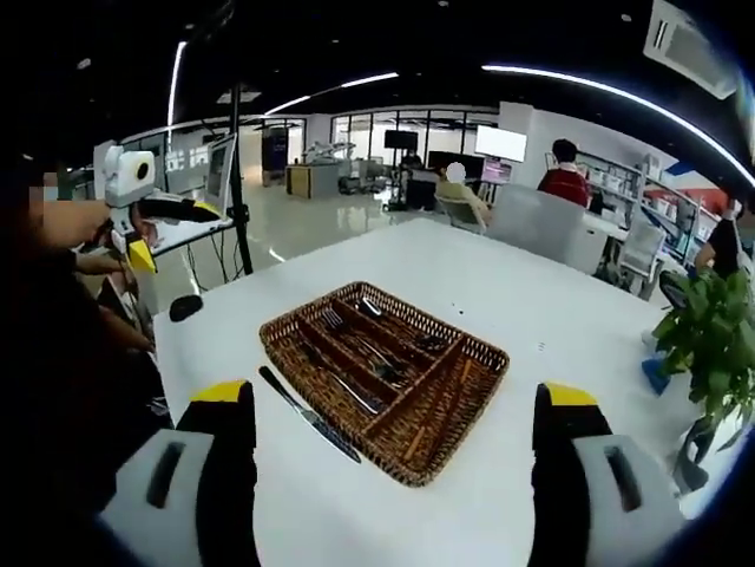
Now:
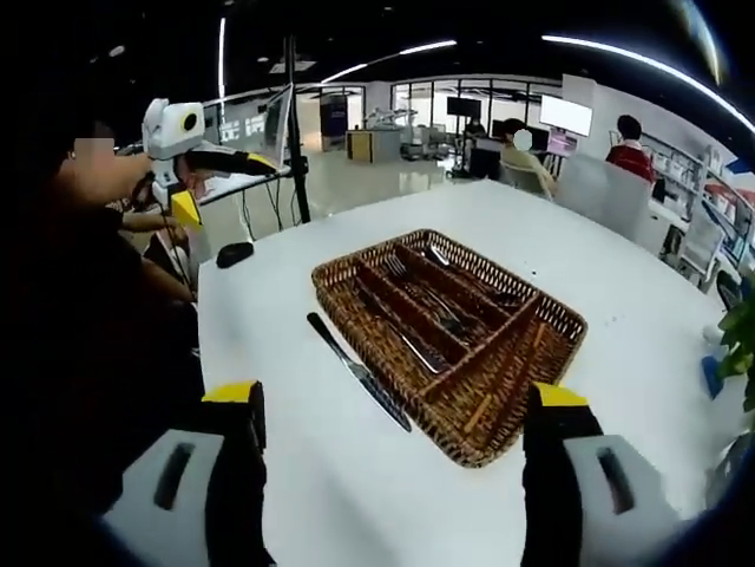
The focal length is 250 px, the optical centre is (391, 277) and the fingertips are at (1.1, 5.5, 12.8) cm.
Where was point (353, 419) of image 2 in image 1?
[311, 457]
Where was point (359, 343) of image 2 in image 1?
[307, 392]
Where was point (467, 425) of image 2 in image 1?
[407, 454]
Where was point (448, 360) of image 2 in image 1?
[385, 402]
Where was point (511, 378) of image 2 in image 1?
[442, 411]
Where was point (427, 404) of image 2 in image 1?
[369, 440]
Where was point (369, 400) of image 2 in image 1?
[322, 440]
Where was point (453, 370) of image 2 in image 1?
[387, 410]
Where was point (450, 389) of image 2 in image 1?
[388, 425]
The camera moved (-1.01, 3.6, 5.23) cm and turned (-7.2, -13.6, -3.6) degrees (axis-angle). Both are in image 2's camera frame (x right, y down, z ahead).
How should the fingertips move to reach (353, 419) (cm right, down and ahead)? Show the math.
Match in image 1: (311, 457)
Lens distortion: too large to triangulate
Depth by eye ≈ 24.0 cm
Right of the camera ≈ -4.2 cm
Down from the camera ≈ 15.7 cm
Offset = (right, down, depth) − fingertips = (-4.2, 15.7, 24.0) − (1.1, 5.5, 12.8) = (-5.3, 10.2, 11.2) cm
Would closing now pinch that exact spot? no
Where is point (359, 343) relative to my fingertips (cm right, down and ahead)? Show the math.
Match in image 1: (307, 392)
Lens distortion: too large to triangulate
Depth by eye ≈ 28.9 cm
Right of the camera ≈ -3.8 cm
Down from the camera ≈ 7.9 cm
Offset = (right, down, depth) − fingertips = (-3.8, 7.9, 28.9) − (1.1, 5.5, 12.8) = (-4.9, 2.4, 16.1) cm
Would closing now pinch that exact spot? no
